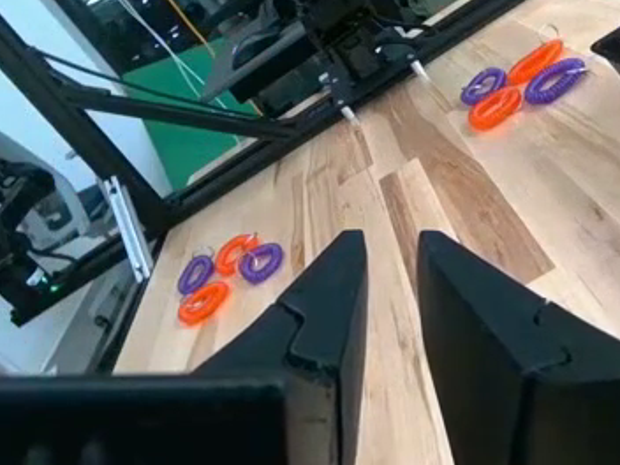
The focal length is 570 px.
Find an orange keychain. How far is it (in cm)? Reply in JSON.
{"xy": [203, 302], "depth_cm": 55.4}
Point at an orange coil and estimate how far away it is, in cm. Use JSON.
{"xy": [501, 103], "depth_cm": 52.8}
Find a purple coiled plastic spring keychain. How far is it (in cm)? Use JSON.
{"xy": [559, 76], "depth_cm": 50.7}
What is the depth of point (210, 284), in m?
0.57
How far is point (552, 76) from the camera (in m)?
0.51
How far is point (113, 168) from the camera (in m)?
0.77
